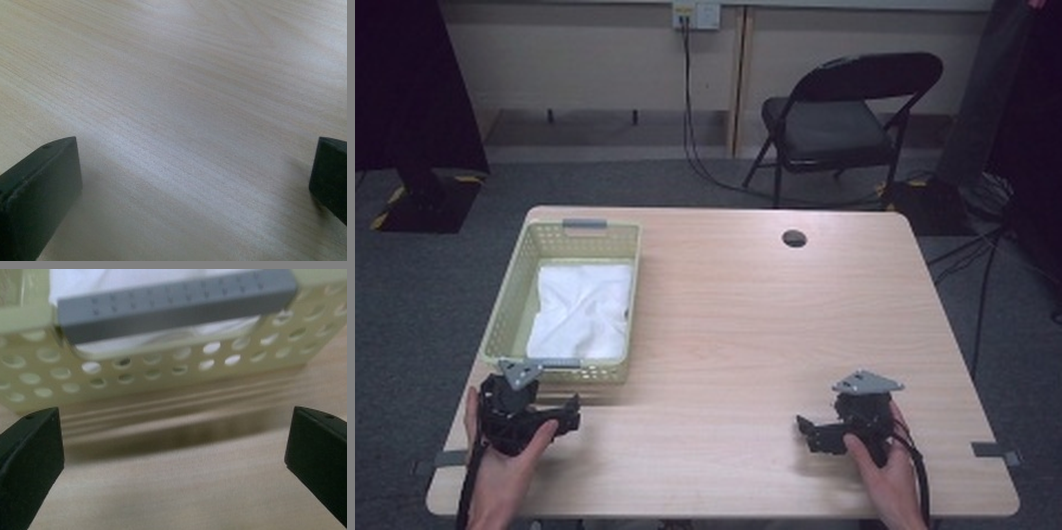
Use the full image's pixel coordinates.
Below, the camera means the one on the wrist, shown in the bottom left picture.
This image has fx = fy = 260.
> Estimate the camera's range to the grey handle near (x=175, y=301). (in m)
0.083 meters
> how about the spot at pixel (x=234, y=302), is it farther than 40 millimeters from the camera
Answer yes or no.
yes
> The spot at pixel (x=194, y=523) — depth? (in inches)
5.2 inches
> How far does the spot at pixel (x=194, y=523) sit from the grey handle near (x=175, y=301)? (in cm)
10.6 centimeters
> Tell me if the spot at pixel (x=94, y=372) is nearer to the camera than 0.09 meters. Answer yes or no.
no
